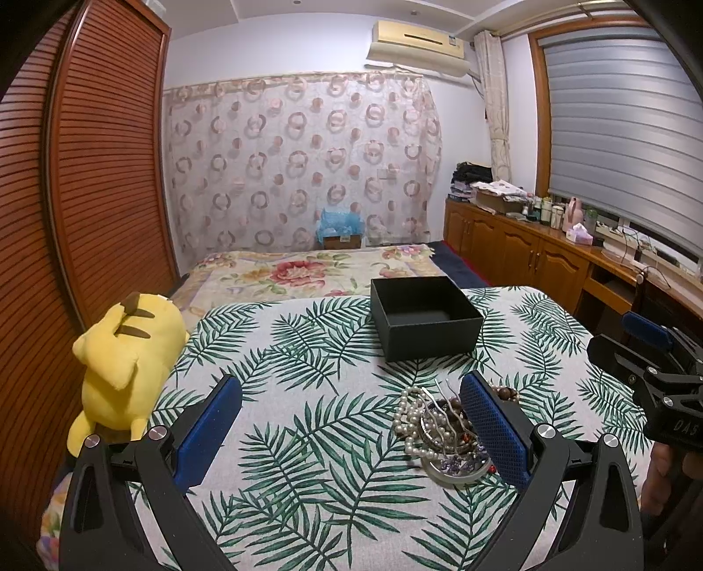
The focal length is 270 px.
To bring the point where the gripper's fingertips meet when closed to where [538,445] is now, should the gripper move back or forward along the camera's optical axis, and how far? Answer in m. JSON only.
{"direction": "back", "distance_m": 0.073}

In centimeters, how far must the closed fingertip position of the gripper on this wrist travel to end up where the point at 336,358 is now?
21.5

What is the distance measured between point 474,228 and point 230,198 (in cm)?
195.4

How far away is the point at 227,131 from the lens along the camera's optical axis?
1.66 metres

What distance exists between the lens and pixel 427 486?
0.18m

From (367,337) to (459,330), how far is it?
0.13 metres

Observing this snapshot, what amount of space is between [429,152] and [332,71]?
1.07 meters

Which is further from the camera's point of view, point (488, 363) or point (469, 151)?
point (469, 151)

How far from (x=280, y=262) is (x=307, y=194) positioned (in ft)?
3.03

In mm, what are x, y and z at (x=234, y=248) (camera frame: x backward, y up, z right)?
(-2113, 423, -980)

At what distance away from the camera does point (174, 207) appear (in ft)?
6.01

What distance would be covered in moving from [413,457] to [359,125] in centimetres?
224.6

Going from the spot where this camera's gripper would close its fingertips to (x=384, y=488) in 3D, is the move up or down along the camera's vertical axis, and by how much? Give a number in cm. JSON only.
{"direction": "down", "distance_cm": 12.6}

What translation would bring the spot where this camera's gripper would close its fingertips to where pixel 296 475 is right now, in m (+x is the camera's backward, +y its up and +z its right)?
(-0.068, -0.121, -0.047)

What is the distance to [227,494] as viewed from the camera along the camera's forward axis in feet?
0.56

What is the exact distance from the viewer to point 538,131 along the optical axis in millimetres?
1379

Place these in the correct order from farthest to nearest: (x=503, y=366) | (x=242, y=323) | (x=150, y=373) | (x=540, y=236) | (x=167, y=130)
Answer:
(x=167, y=130), (x=540, y=236), (x=150, y=373), (x=242, y=323), (x=503, y=366)

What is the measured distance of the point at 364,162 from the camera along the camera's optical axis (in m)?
2.01

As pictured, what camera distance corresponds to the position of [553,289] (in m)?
1.20

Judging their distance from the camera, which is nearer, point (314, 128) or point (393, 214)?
point (314, 128)

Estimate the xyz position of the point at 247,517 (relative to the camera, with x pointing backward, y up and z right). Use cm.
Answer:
(-15.6, -18.0, -8.5)

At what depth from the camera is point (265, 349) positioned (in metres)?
0.35

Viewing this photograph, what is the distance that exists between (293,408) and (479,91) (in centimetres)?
286.3

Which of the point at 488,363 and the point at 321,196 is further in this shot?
the point at 321,196

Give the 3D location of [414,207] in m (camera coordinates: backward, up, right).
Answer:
(-2.207, 0.788, 0.552)

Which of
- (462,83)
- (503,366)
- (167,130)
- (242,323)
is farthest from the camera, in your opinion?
(462,83)

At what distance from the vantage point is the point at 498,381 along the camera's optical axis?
28.9cm
